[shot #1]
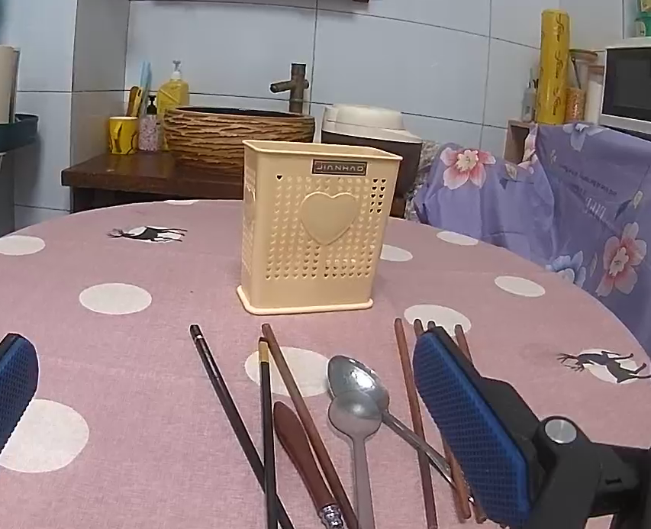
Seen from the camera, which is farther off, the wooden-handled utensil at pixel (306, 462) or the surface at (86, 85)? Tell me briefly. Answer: The surface at (86, 85) is the more distant one.
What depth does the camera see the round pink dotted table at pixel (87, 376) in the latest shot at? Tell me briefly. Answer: It's 0.297 metres away.
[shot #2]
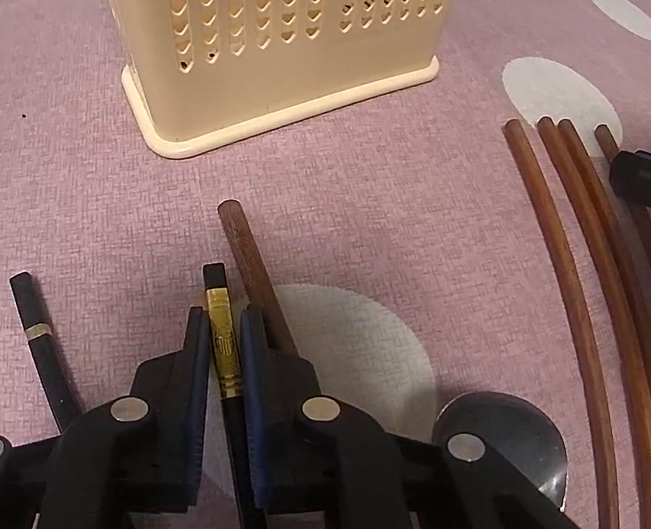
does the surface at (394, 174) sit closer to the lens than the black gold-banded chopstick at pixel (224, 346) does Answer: No
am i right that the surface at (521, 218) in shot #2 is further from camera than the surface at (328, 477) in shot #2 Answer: Yes
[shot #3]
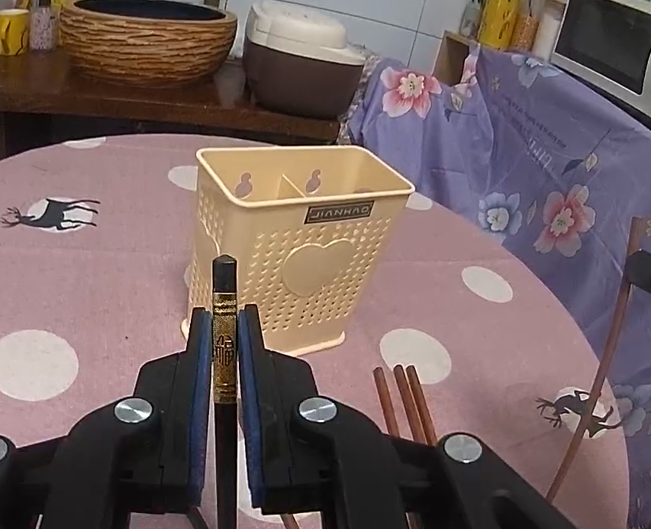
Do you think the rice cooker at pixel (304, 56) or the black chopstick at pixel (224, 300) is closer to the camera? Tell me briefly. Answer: The black chopstick is closer.
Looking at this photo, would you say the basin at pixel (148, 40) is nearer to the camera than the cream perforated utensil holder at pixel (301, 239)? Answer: No
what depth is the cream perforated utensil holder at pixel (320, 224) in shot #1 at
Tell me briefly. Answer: 0.422 metres.
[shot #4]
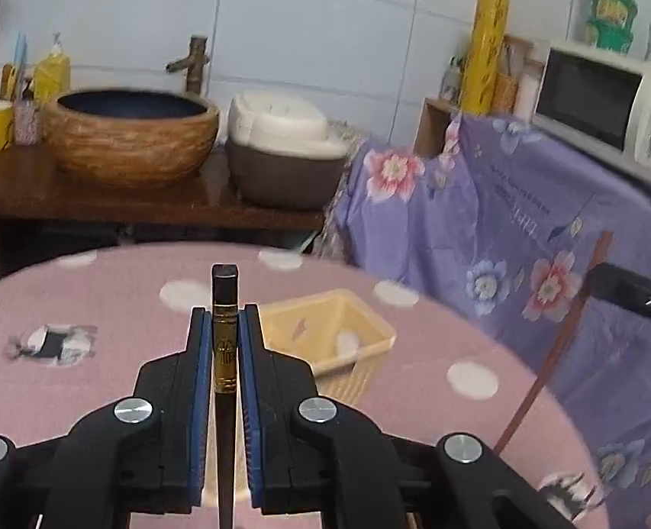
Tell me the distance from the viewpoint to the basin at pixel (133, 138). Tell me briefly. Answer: It's roughly 0.762 metres from the lens.
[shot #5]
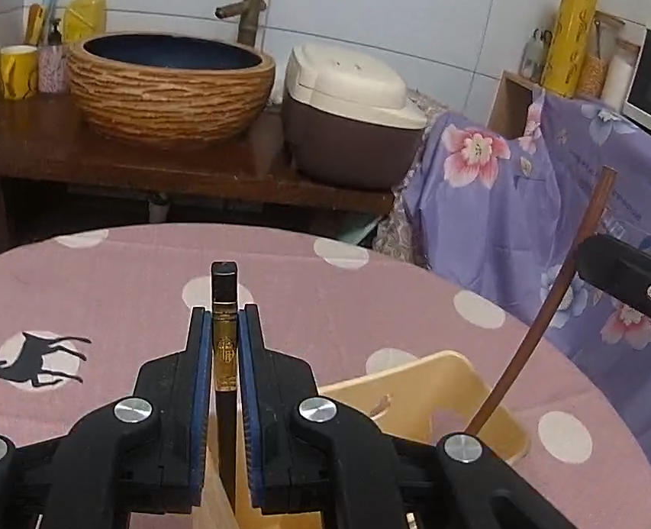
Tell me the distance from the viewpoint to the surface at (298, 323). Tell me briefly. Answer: I'd estimate 0.461 metres.
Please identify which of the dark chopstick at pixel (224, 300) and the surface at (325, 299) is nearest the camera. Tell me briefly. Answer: The dark chopstick at pixel (224, 300) is the nearer one.
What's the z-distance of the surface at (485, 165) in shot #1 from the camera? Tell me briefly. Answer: About 1.023 metres.
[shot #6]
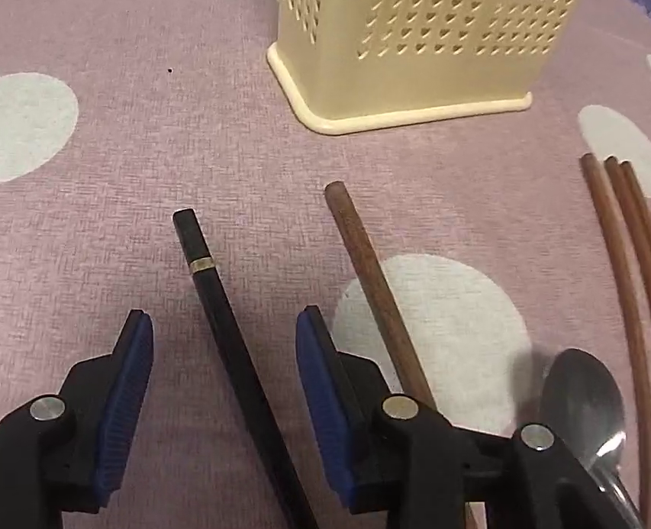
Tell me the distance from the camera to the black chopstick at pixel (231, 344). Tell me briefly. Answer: 0.129 metres or so.
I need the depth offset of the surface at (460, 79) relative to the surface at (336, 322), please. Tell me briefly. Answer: Roughly 0.041 metres.
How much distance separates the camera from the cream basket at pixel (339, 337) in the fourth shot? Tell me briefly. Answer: Roughly 0.394 metres from the viewpoint.
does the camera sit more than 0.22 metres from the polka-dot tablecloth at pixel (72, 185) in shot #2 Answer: No
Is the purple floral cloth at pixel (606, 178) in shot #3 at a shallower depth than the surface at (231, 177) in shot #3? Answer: No
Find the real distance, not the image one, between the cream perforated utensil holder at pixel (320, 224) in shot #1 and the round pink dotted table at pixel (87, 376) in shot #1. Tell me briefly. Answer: Roughly 0.236 metres.
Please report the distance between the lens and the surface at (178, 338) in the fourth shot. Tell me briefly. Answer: Maybe 0.518 metres.
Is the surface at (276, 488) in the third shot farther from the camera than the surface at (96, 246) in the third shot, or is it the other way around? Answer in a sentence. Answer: My answer is the surface at (96, 246) in the third shot.
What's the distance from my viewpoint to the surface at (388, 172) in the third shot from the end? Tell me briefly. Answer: 0.971 metres from the camera.
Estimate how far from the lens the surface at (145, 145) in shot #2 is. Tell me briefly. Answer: Estimated at 0.158 metres.
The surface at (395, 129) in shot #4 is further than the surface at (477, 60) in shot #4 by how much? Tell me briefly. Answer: Depth difference is 0.256 metres.
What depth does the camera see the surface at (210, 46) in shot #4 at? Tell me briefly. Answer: I'd estimate 1.111 metres.
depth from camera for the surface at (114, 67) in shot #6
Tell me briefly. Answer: 0.181 metres.
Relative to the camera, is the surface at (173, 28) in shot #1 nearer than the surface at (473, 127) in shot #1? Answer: Yes
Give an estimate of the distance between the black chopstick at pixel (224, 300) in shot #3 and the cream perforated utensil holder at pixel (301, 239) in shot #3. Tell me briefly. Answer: It comes to 0.171 metres.
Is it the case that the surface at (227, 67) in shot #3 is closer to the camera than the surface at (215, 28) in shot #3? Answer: No
